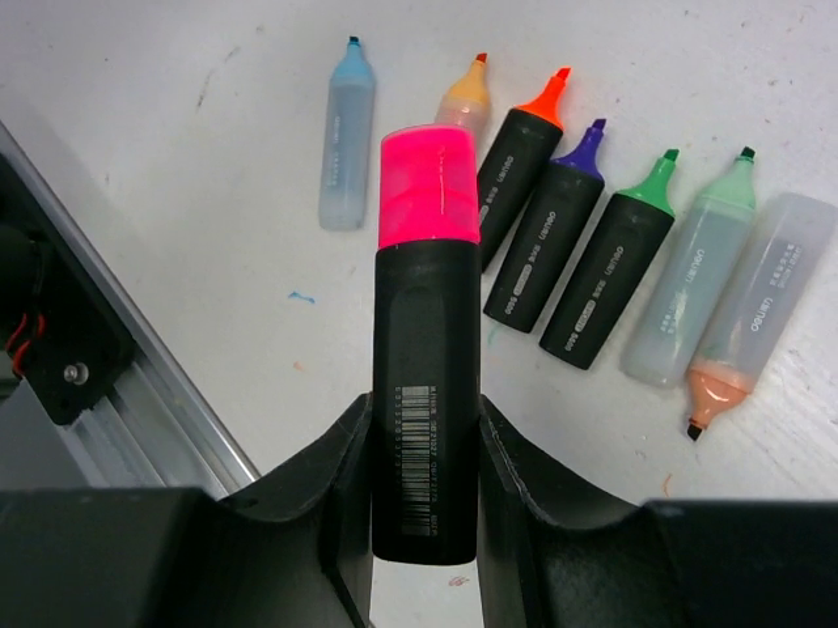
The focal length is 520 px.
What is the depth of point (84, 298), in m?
0.30
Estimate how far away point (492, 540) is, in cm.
8.7
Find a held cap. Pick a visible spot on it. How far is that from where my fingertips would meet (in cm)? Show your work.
Where the fingertips would meet: pixel (424, 384), depth ≈ 14.9 cm
Held cap: pixel (428, 187), depth ≈ 12.3 cm
Ahead = object depth - fingertip depth = 12.3 - 14.9 = -2.6 cm
Right of the fingertips ≈ 0.1 cm
Down from the fingertips ≈ -5.0 cm
Straight-line distance = √(ahead² + right² + down²) = √((-2.6)² + 0.1² + (-5.0)²) = 5.6 cm
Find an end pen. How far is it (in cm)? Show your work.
Location: (760, 313)
Edges: (695, 439), (809, 198)
Apparent span = √((809 - 695)² + (439 - 198)²) = 267 px
Actual span ≈ 10.3 cm
Distance from the camera = focal length · actual span / apparent span = 520 · 10.3 / 267 = 20.1 cm
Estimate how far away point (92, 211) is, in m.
0.33
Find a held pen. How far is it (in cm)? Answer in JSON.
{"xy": [423, 394], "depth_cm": 11.4}
